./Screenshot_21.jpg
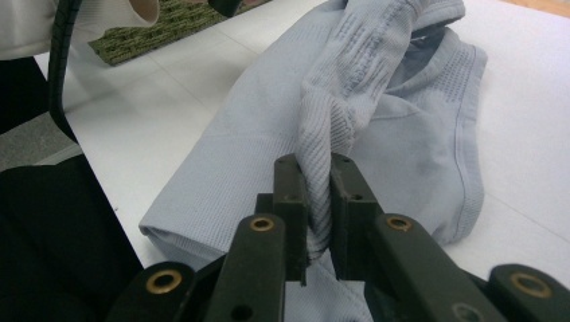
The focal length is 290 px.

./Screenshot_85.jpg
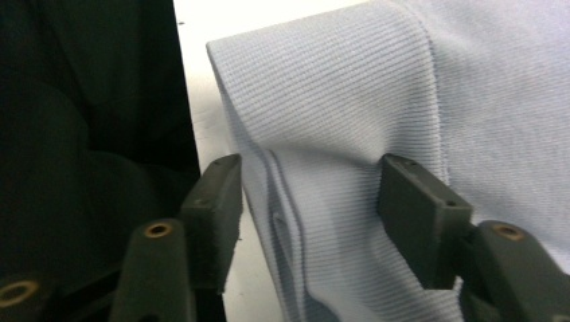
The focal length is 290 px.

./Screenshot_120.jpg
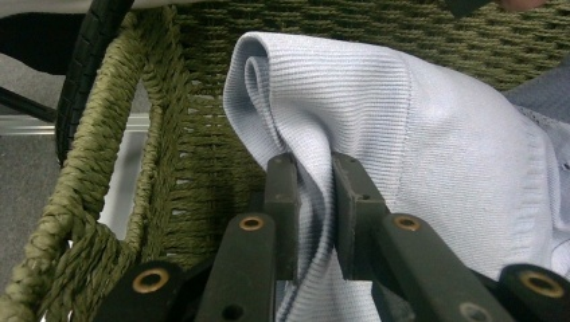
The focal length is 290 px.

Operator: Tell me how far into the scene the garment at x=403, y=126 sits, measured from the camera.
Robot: roughly 116 millimeters
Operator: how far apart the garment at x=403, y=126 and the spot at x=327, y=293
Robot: roughly 70 millimeters
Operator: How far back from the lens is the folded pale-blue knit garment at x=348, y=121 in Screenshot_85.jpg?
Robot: roughly 104 millimeters
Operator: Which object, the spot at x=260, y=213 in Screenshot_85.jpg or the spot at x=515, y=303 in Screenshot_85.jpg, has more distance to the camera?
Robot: the spot at x=260, y=213 in Screenshot_85.jpg
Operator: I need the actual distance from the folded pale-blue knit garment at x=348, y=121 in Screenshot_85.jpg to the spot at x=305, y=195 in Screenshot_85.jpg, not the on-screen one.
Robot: roughly 34 millimeters
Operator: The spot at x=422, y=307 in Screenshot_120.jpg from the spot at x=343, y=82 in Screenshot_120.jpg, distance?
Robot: roughly 76 millimeters
